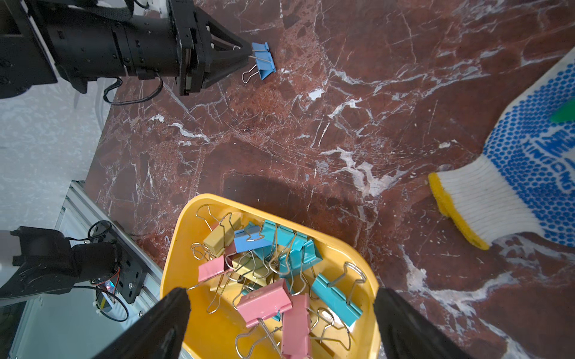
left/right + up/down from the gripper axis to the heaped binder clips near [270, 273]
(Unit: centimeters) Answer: 1.4 cm left; 11.4 cm down
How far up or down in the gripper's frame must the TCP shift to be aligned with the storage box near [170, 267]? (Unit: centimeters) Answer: 12.4 cm down
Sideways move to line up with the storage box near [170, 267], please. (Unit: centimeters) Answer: 14.5 cm left
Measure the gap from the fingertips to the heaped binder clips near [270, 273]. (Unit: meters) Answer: 0.158 m
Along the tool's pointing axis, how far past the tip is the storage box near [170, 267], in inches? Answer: 4.9 in
